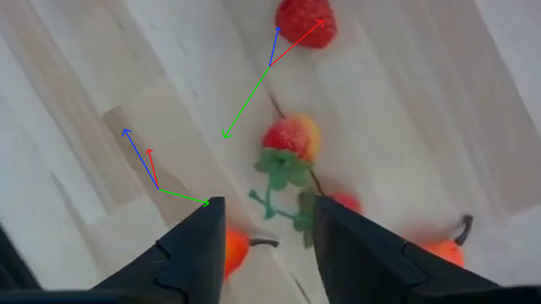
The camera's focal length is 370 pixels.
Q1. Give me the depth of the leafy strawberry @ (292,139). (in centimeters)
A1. 16.4

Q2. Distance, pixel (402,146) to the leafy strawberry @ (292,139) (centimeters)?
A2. 5.2

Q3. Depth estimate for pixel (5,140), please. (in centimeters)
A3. 19.7

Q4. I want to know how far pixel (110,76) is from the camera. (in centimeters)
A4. 18.3

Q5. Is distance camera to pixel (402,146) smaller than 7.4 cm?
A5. no

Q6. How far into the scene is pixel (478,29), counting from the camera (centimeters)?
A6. 16.2

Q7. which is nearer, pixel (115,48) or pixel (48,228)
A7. pixel (115,48)

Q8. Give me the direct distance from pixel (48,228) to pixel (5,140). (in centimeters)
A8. 5.7

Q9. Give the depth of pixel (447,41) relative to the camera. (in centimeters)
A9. 16.4

